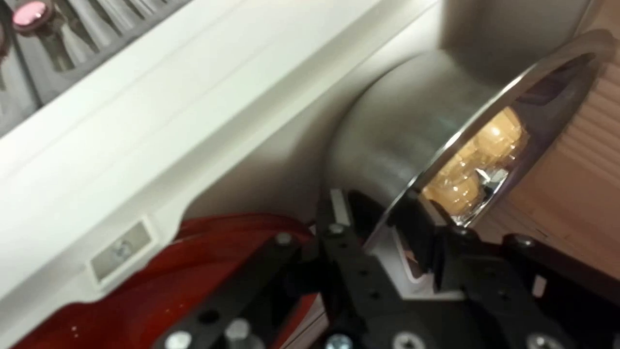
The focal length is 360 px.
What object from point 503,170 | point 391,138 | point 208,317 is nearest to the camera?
point 208,317

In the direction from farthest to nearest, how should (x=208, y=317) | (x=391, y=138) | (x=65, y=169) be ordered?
(x=391, y=138) > (x=65, y=169) > (x=208, y=317)

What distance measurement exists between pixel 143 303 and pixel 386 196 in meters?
0.135

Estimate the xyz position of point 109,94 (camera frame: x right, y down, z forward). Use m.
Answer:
(-0.070, -0.028, 0.124)

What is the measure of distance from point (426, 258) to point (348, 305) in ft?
0.200

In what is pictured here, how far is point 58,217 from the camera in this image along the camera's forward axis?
4.09 inches

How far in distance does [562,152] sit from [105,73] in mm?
306

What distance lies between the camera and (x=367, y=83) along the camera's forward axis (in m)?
0.186

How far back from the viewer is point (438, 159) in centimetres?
13.7

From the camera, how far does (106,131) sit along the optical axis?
0.378 feet

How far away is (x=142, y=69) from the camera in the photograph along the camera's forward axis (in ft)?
0.411

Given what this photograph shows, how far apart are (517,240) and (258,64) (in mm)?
104

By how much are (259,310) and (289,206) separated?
11.6cm

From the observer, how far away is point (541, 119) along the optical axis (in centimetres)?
23.2

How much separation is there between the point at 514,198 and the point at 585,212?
0.219ft

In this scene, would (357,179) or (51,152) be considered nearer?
(51,152)

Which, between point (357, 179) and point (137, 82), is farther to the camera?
point (357, 179)

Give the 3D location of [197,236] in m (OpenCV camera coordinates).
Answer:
(-0.048, 0.026, 0.150)

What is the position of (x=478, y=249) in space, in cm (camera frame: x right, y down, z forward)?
(5.3, 2.4, 11.3)

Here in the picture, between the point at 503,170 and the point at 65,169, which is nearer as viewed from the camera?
the point at 65,169

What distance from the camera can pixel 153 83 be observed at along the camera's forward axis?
12.1cm

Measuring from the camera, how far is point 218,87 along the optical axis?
11.2 centimetres

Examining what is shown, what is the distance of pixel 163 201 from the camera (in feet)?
0.348
